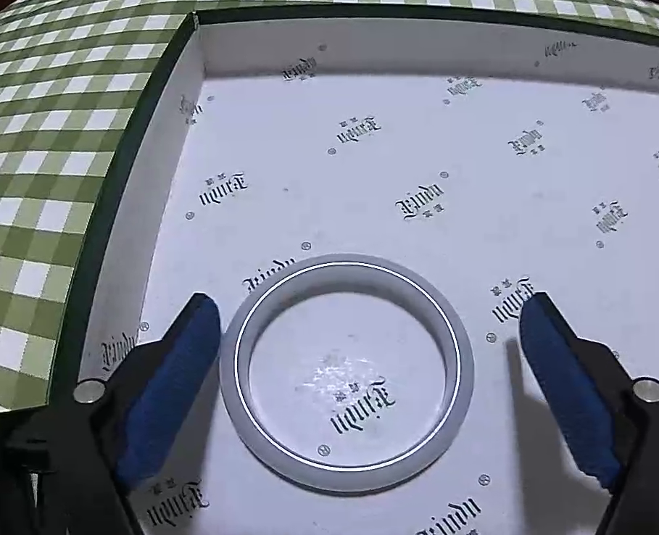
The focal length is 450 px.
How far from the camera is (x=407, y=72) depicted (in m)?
0.192

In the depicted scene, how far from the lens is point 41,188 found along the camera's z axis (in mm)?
164

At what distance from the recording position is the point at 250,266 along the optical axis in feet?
0.473

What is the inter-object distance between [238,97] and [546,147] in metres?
0.137

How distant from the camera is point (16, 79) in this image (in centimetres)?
20.8

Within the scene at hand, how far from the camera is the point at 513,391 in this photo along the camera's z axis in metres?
0.121

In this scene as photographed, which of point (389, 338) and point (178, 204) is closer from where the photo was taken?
point (389, 338)

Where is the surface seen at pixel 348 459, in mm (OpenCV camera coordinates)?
(4, 51, 111)

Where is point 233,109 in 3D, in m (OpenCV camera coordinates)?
(-0.043, -0.067, 0.182)

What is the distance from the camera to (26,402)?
0.393 feet

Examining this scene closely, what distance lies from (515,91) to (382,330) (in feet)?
0.443

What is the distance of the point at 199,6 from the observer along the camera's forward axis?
231 millimetres

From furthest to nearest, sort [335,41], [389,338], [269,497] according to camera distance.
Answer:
[335,41], [389,338], [269,497]

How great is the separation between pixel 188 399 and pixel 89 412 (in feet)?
0.096

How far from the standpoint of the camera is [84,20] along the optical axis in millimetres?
235

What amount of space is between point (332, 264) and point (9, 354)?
0.395 feet

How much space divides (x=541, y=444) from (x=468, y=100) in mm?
146

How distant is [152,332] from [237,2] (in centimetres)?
20.4

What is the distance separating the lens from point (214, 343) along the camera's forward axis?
0.117 meters

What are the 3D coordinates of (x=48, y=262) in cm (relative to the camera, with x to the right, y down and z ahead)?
(-10.6, 0.3, 14.6)

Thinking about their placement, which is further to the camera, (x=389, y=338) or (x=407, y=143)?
(x=407, y=143)

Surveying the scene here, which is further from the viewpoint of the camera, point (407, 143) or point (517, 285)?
point (407, 143)

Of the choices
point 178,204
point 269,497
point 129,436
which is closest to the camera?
point 129,436
